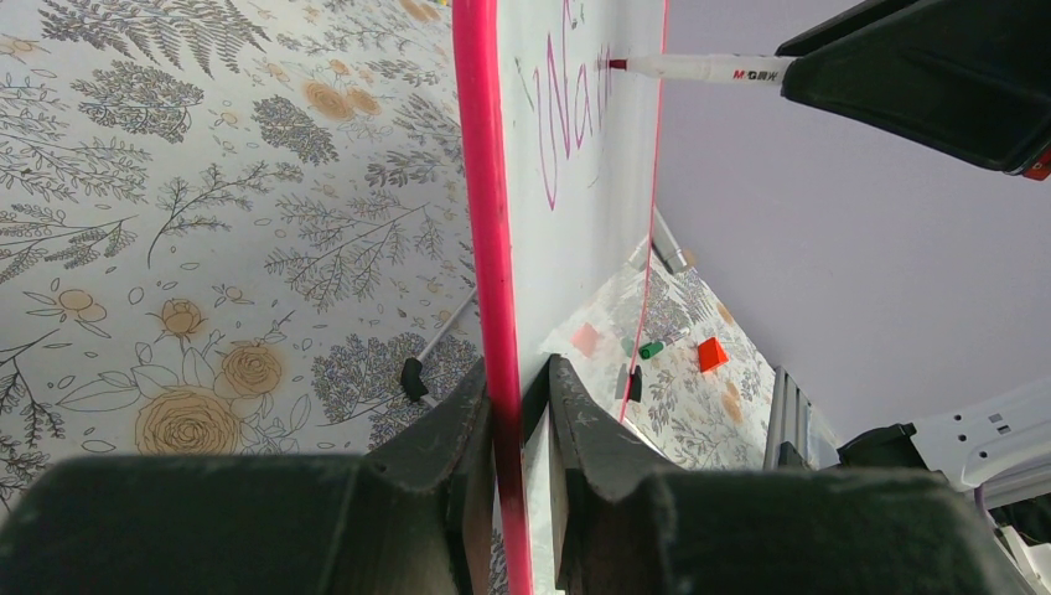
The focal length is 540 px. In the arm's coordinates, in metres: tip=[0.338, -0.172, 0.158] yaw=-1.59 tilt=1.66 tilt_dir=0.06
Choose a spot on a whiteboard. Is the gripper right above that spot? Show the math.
Whiteboard: at (559, 117)
Where the gripper would land: (520, 370)
Error right in the image ~ -0.032 m, after correcting for the viewing angle (in raw pixels, the point is right of the landing spot)
Error up in the image ~ 0.024 m
Image right, in the arm's axes = (cos(yaw), sin(yaw)) = (cos(-1.59), sin(-1.59)) = (-0.019, -1.000)
Image up, in the arm's axes = (-sin(yaw), cos(yaw)) = (1.000, -0.019)
Move = error right * image right + error up * image up = -0.032 * (-0.019, -1.000) + 0.024 * (1.000, -0.019) = (0.025, 0.032) m
Target = tip + move = (0.338, -0.172) + (0.025, 0.032) = (0.363, -0.140) m
Distance to move = sqrt(0.025**2 + 0.032**2) = 0.041 m
Lined up (within 0.02 m)? 0.041 >= 0.02, so no
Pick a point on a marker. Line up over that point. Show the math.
Marker: at (720, 67)
Where the gripper would land: (520, 370)
Error right in the image ~ 0.023 m
Error up in the image ~ 0.097 m
Image right, in the arm's axes = (cos(yaw), sin(yaw)) = (cos(-1.59), sin(-1.59)) = (-0.019, -1.000)
Image up, in the arm's axes = (-sin(yaw), cos(yaw)) = (1.000, -0.019)
Move = error right * image right + error up * image up = 0.023 * (-0.019, -1.000) + 0.097 * (1.000, -0.019) = (0.097, -0.025) m
Target = tip + move = (0.338, -0.172) + (0.097, -0.025) = (0.435, -0.197) m
Distance to move = sqrt(0.097**2 + (-0.025)**2) = 0.100 m
Lined up already (within 0.02 m)? 0.100 >= 0.02, so no
